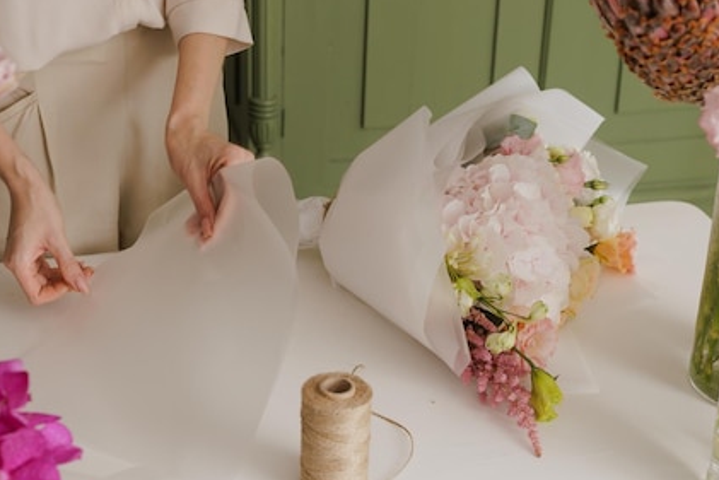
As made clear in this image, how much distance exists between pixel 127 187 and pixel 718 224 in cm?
92

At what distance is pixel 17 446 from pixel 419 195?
0.67 m

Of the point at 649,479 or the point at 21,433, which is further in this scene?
the point at 649,479

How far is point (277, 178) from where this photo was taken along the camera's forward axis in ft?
4.45

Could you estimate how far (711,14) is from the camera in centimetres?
94

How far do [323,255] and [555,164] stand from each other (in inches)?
11.0

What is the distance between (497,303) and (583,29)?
1.72 metres

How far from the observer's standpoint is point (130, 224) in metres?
1.88

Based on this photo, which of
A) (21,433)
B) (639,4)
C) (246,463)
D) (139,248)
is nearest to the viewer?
(21,433)

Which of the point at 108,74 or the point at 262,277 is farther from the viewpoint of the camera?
the point at 108,74

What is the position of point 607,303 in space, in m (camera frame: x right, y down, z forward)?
(0.28, 0.07, 1.46)

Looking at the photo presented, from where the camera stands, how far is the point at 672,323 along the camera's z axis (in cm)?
143

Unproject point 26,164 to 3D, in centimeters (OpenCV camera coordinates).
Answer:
(-39, -9, 147)

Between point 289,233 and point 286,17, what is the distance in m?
1.43

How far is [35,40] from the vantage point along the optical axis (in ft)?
5.34

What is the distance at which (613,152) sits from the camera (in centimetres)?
156

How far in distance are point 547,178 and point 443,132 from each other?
0.43 ft

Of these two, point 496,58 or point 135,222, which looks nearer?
point 135,222

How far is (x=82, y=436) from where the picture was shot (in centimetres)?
119

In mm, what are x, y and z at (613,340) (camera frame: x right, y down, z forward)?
(278, 110, 1397)

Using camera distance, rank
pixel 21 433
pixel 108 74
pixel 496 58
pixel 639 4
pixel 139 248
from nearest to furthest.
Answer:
1. pixel 21 433
2. pixel 639 4
3. pixel 139 248
4. pixel 108 74
5. pixel 496 58

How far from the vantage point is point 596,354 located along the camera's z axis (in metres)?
1.37

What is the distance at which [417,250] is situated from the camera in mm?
1296
